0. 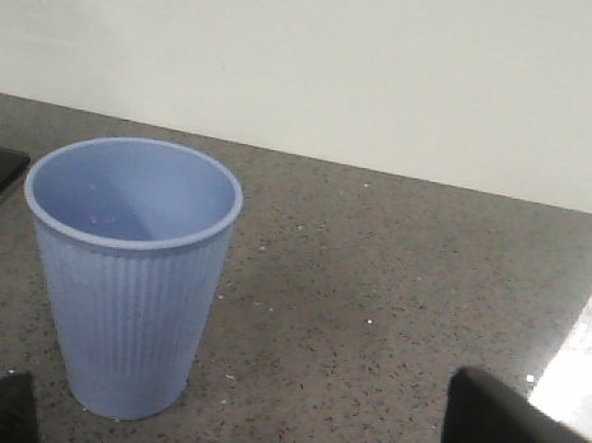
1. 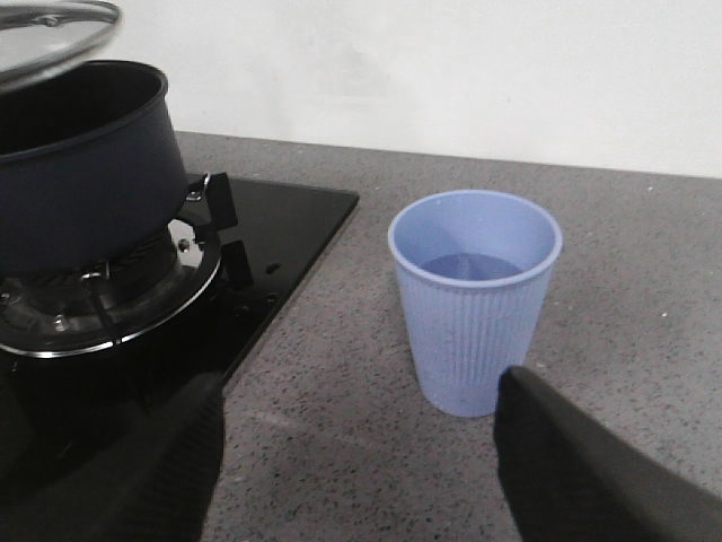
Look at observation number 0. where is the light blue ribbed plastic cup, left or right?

left

